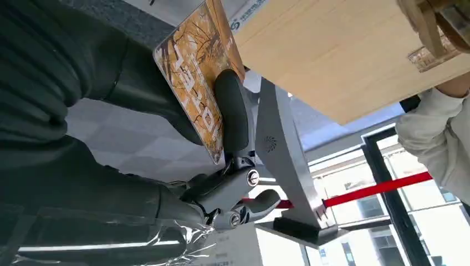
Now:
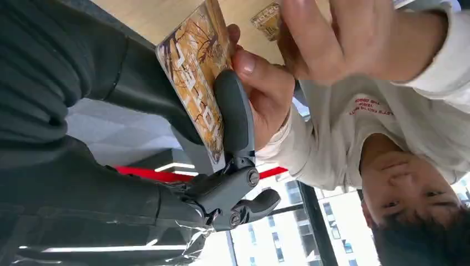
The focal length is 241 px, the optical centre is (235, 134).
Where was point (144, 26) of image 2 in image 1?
[289, 82]
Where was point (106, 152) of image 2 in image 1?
[183, 168]
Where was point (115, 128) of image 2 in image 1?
[192, 147]
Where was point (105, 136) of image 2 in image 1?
[183, 154]
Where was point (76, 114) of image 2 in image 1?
[161, 137]
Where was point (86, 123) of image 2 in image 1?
[168, 144]
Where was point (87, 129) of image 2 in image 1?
[169, 149]
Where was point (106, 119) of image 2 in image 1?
[185, 139]
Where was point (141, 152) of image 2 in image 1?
[214, 166]
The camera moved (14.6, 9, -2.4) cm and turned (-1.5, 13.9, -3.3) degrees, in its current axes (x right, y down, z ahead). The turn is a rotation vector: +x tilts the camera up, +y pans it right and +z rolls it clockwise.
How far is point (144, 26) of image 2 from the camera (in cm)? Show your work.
Same point in image 1: (289, 82)
Lens distortion: small
With the camera's turn undone = (289, 82) rotated by (1.5, -13.9, 3.3) degrees = (233, 78)
Parallax in x = 233 - 144 = 89 px
Pixels from centre = 233 - 235 = -2 px
Depth = (focal length × move right - pixels from centre × move ahead) / parallax = (241 × 14.6 - (-2) × (-2.4)) / 89 = (3518.6 - 4.8) / 89 = 3513.8 / 89 = 39.5 cm
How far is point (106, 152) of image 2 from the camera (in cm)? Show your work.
Same point in image 1: (183, 168)
Lens distortion: small
With the camera's turn undone = (183, 168) rotated by (1.5, -13.9, 3.3) degrees = (115, 159)
Parallax in x = 115 - 106 = 9 px, too small to triangulate
Depth ≈ 301.5 cm
